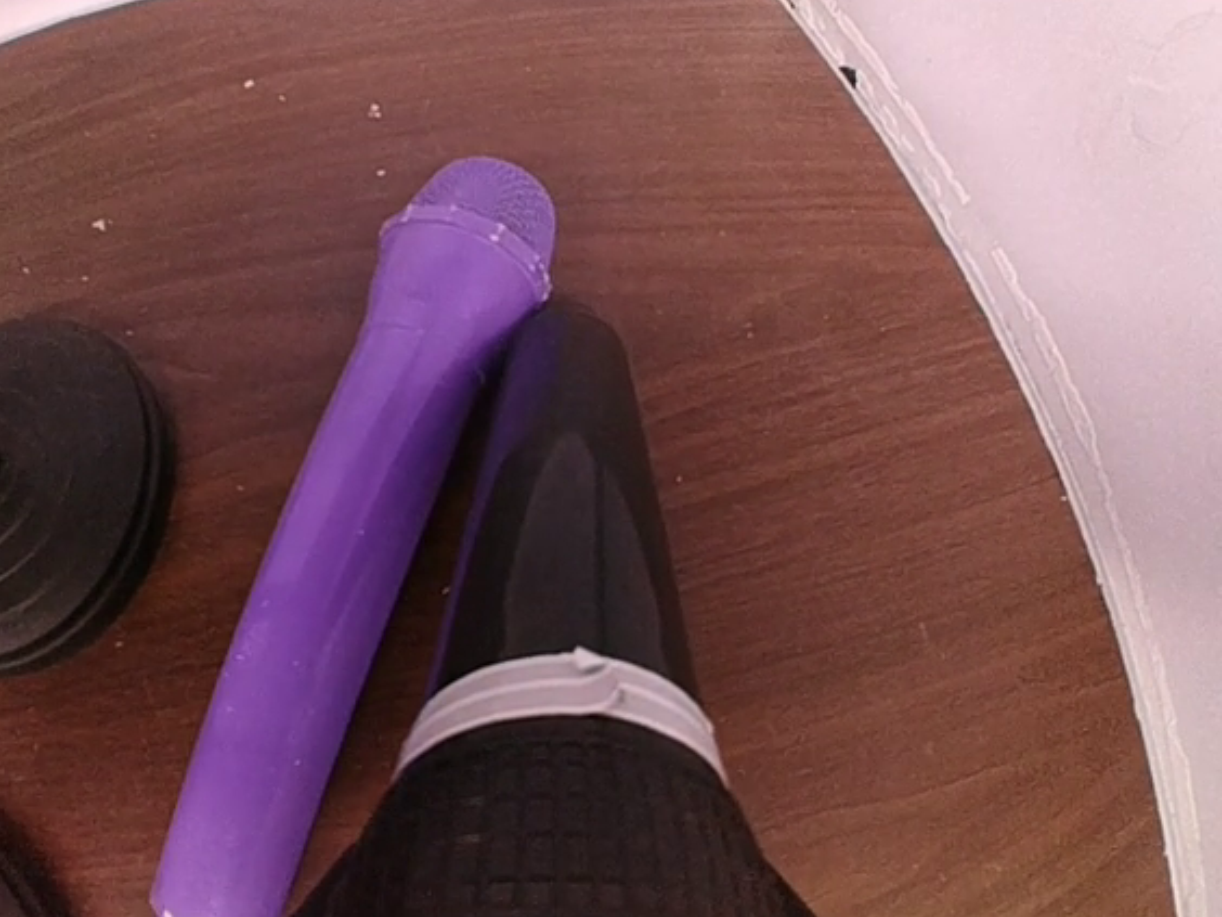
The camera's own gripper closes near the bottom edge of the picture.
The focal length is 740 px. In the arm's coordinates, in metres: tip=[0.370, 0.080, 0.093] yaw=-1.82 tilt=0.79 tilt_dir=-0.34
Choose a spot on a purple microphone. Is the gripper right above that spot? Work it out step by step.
Purple microphone: pixel (464, 254)
Going straight down, the gripper lands at: (521, 823)
Error right in the picture ≈ -0.016 m
Error up in the picture ≈ 0.134 m
Picture right, in the arm's axes = (cos(yaw), sin(yaw)) = (cos(-1.82), sin(-1.82)) = (-0.247, -0.969)
Picture up, in the arm's axes = (-sin(yaw), cos(yaw)) = (0.969, -0.247)
Move = error right × picture right + error up × picture up = -0.016 × (-0.247, -0.969) + 0.134 × (0.969, -0.247) = (0.134, -0.018) m
Target = tip + move = (0.370, 0.080) + (0.134, -0.018) = (0.504, 0.062) m
Distance to move = √(0.134² + (-0.018)²) = 0.135 m
Lined up (within 0.02 m)? 0.135 ≥ 0.02, so no
